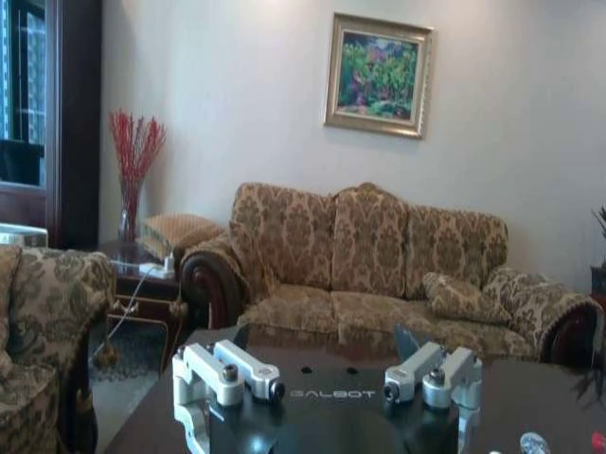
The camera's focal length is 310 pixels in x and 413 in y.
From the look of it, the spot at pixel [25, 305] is 1.07 metres from the camera.
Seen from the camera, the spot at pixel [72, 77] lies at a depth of 2.17 metres.
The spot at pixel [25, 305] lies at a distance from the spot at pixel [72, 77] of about 1.65 metres.
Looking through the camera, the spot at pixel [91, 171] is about 2.41 metres away.
